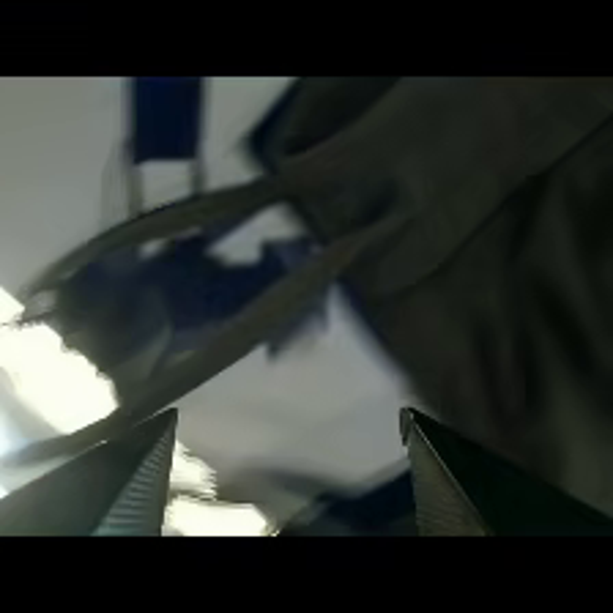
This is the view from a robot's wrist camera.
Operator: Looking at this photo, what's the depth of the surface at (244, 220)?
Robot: 20.9 centimetres.
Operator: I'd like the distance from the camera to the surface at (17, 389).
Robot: 20.9 centimetres.
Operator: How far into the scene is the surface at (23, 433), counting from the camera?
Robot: 21.3 centimetres.
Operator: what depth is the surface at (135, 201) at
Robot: 20.1 centimetres.
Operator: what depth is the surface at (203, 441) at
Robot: 22.5 centimetres.
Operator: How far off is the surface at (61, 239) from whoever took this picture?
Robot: 20.1 centimetres.
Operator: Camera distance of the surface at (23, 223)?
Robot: 19.8 centimetres.
